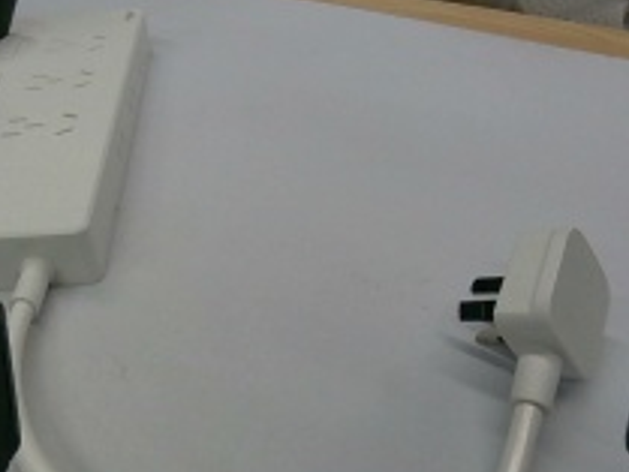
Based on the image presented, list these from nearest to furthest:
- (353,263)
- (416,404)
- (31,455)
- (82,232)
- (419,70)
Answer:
(31,455)
(416,404)
(82,232)
(353,263)
(419,70)

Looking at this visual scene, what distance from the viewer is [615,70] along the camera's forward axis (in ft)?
1.198

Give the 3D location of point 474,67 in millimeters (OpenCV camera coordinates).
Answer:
(85, -91, 370)

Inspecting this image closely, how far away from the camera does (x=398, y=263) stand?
0.796ft

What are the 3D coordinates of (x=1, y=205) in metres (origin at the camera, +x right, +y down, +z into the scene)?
(-0.114, -0.011, 0.230)

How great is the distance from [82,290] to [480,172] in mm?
171

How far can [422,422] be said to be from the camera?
0.615ft

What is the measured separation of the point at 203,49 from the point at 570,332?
11.35 inches

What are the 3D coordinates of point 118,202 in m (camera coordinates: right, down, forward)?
(-0.082, -0.014, 0.270)

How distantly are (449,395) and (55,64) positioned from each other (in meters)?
0.253

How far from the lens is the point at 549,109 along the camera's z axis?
332 millimetres

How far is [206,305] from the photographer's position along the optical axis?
22.5cm

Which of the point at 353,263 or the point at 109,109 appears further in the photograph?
the point at 109,109

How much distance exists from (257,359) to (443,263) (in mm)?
80

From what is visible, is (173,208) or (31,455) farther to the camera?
(173,208)

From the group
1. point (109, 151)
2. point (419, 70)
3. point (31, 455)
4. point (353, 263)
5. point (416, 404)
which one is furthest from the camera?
point (419, 70)

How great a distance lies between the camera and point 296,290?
0.231 m

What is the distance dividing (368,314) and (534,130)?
0.147m

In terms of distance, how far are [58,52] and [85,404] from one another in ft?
0.709

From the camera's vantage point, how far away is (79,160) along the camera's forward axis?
253 mm

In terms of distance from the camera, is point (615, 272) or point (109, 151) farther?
point (109, 151)

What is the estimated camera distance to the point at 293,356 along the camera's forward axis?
0.207 m

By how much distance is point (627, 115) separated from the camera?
1.074 feet
